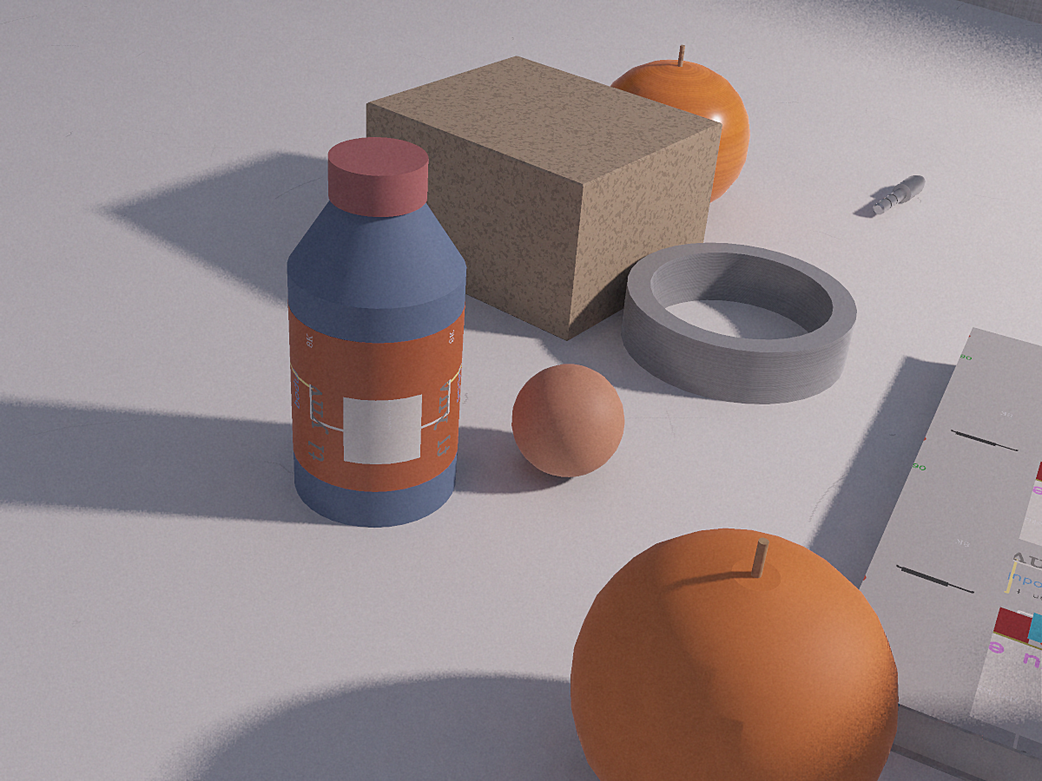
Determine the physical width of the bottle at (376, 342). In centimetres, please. 5.4 centimetres
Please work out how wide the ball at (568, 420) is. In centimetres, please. 3.9 centimetres
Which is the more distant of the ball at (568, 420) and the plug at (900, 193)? The plug
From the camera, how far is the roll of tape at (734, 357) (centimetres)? 48.7 centimetres
